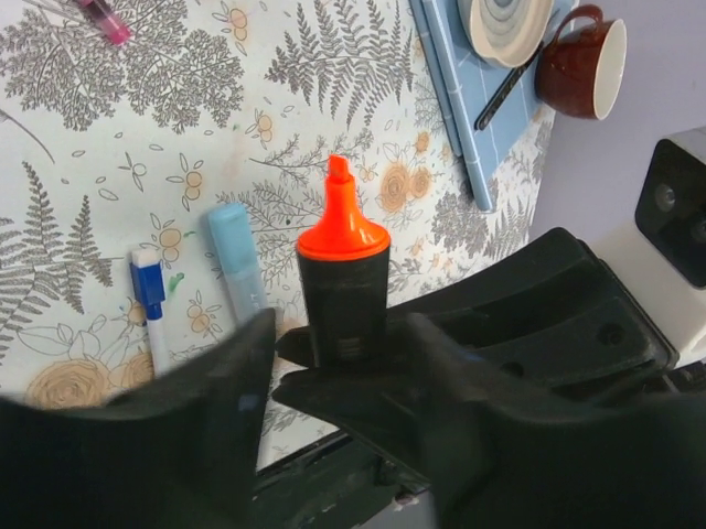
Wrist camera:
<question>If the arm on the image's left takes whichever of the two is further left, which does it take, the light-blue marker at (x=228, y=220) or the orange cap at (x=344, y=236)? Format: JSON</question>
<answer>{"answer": "the light-blue marker"}</answer>
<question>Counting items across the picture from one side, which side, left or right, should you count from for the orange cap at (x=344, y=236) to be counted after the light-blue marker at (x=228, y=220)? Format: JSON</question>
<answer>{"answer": "left"}</answer>
